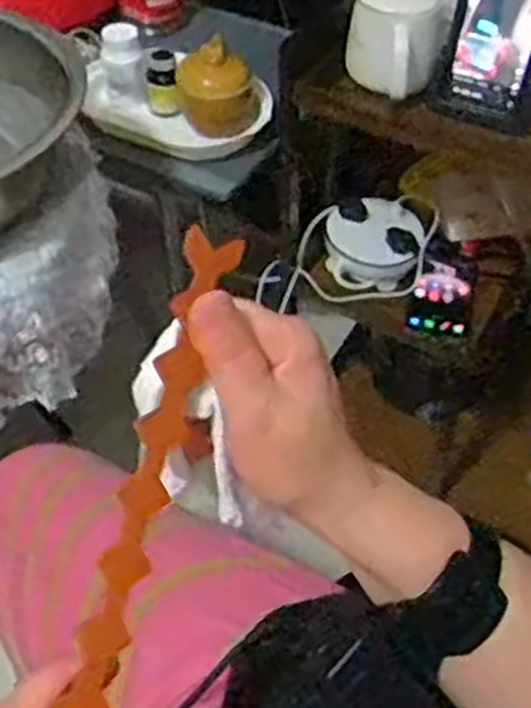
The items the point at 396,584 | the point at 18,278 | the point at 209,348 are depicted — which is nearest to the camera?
the point at 209,348

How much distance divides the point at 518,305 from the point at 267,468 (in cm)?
84.0

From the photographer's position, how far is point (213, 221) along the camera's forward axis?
1107 mm

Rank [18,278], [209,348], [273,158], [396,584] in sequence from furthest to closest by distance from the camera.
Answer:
1. [273,158]
2. [18,278]
3. [396,584]
4. [209,348]

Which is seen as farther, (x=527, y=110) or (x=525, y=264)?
(x=525, y=264)

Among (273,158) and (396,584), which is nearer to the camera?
(396,584)

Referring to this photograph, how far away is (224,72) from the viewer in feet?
3.468

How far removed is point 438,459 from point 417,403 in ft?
0.334

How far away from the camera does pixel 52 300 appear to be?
0.849 meters

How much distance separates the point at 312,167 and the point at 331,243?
3.94 inches

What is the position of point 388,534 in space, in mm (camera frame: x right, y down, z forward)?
(56, 79, 393)

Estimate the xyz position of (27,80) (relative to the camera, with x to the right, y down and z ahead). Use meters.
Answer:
(-0.242, -0.281, 0.889)

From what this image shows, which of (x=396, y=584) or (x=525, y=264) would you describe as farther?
(x=525, y=264)

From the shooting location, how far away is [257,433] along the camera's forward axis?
14.24 inches

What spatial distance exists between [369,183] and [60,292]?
451mm

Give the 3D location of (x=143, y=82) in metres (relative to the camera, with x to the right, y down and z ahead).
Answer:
(-0.161, -0.359, 1.131)

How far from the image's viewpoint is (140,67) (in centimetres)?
112.5

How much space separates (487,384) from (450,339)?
0.250m

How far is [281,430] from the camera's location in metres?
0.363

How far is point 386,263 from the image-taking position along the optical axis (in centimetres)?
110.4

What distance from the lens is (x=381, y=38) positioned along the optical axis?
811 mm

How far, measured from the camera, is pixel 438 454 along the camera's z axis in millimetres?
1402

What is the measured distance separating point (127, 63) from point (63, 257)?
397 millimetres
